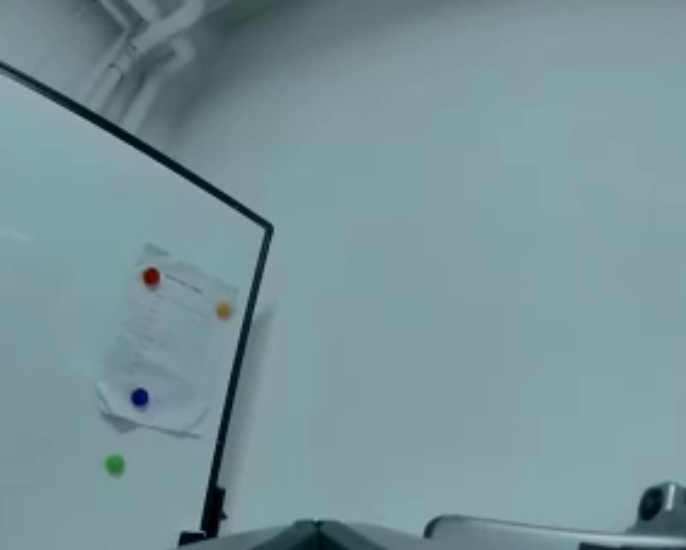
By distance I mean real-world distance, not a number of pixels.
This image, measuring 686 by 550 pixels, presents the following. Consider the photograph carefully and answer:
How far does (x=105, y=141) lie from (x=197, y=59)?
1814mm

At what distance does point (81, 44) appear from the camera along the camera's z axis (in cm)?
128.0

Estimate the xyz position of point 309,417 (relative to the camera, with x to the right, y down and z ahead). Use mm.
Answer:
(-74, 319, 770)

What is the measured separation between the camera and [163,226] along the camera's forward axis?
606 mm

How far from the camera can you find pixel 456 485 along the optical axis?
0.588m

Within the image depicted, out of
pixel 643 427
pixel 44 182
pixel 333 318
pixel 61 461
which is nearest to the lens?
pixel 61 461

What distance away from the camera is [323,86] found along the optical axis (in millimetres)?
1353

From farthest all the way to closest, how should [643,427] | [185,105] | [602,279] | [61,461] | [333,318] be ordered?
[185,105], [333,318], [602,279], [643,427], [61,461]

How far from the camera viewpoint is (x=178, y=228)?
62.9 centimetres

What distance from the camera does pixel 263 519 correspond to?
27.37 inches

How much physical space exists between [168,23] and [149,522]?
1774mm

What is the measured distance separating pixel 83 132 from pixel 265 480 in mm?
792

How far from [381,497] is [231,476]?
38.8cm

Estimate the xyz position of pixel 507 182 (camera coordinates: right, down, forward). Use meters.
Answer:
(0.385, -0.223, 0.839)

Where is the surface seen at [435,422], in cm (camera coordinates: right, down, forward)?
(18.2, 28.0, 66.0)

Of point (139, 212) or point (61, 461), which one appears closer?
point (61, 461)

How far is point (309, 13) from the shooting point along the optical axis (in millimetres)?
1783

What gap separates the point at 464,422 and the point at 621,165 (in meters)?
0.676

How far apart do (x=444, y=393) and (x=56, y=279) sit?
0.699 m

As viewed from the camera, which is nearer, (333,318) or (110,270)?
(110,270)

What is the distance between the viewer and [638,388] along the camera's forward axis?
0.539m

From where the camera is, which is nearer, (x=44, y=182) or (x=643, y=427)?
(x=44, y=182)

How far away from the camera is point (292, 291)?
0.954 metres
